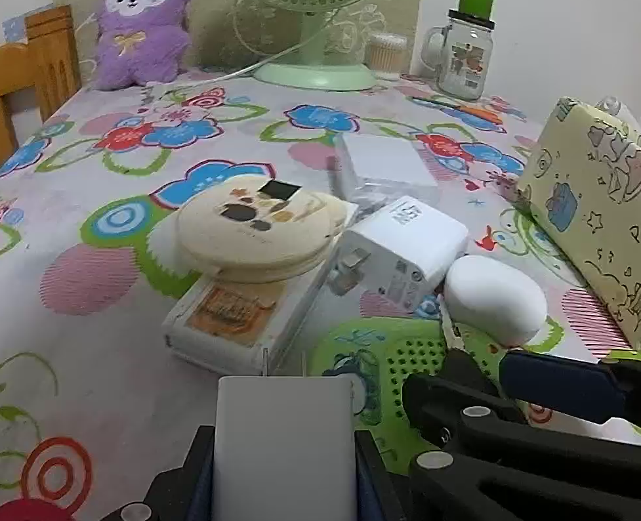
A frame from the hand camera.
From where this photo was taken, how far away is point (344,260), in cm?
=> Approximately 18.6 cm.
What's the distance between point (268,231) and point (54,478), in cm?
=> Around 13.1 cm, point to point.
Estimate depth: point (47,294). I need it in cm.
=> Point (47,294) sits about 17.1 cm away.
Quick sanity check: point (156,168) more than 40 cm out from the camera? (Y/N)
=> N.
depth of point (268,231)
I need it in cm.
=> That's 17.3 cm.
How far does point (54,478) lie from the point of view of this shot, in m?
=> The camera is 0.103 m from point (54,478).
